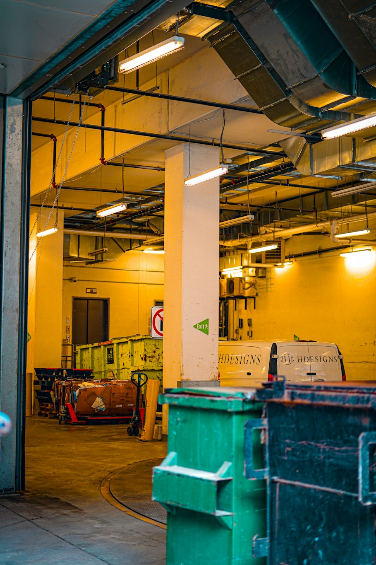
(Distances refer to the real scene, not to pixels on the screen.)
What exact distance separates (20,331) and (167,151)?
6475 mm

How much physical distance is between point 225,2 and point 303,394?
6075 mm

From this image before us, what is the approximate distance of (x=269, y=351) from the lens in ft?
37.9

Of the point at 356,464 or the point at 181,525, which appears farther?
the point at 181,525

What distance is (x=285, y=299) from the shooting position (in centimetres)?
2394

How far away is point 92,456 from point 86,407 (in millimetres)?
4880

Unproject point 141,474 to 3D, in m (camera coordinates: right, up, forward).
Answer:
(-0.65, -2.68, 9.02)

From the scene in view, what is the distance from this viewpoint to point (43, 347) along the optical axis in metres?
18.4

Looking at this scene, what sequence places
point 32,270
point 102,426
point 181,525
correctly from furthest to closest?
point 32,270
point 102,426
point 181,525

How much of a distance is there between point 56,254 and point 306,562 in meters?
15.9

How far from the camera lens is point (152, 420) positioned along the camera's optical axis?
12563 mm

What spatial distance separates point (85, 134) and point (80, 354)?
8.11 m

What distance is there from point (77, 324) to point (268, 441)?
21.2m

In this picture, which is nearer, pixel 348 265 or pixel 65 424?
pixel 65 424

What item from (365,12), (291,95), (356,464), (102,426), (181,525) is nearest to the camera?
(356,464)

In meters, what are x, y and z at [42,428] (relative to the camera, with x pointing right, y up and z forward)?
(-3.32, -3.31, 14.73)

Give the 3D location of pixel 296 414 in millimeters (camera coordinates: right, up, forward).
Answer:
(641, -779, 3816)

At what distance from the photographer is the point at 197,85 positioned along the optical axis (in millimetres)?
11145

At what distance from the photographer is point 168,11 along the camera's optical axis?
625 cm

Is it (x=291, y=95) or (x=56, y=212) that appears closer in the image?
(x=291, y=95)

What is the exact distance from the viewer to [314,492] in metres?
3.64

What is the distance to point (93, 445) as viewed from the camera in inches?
473

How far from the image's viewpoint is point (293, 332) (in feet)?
76.7
